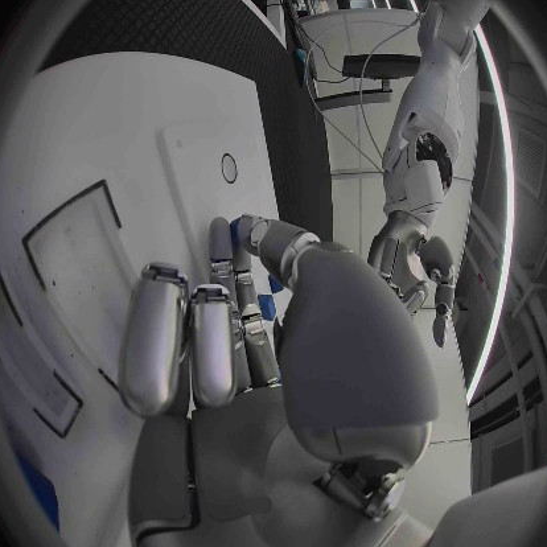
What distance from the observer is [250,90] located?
17.8cm

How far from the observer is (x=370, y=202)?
109.0 cm

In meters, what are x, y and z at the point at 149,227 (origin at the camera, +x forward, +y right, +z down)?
(0.087, -0.071, -0.022)

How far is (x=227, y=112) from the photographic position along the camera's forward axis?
14.4cm

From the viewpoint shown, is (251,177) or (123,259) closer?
(123,259)

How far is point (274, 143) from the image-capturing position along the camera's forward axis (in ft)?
0.811

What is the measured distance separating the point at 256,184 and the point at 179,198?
109 millimetres

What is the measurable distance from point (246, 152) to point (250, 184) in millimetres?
29

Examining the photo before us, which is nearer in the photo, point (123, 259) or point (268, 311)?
point (123, 259)

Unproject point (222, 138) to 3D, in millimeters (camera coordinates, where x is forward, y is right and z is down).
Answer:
(139, -46, -97)

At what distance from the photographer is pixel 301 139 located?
0.404 metres

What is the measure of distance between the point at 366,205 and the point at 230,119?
1.214 meters

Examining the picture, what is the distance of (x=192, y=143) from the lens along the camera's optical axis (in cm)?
11.1

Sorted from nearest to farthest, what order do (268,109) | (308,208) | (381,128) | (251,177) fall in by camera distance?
(251,177) < (268,109) < (308,208) < (381,128)

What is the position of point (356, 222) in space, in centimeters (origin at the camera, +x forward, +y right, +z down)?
(117.7, 59.2, -29.9)

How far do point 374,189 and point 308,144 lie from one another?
83.8 cm

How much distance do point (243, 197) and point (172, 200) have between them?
82mm

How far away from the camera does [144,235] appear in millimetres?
85

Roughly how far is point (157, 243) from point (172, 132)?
2.41 inches

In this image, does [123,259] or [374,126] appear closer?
[123,259]

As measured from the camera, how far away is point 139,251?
0.082m

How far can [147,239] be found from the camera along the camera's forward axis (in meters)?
0.086

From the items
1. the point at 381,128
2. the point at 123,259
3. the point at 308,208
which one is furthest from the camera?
the point at 381,128
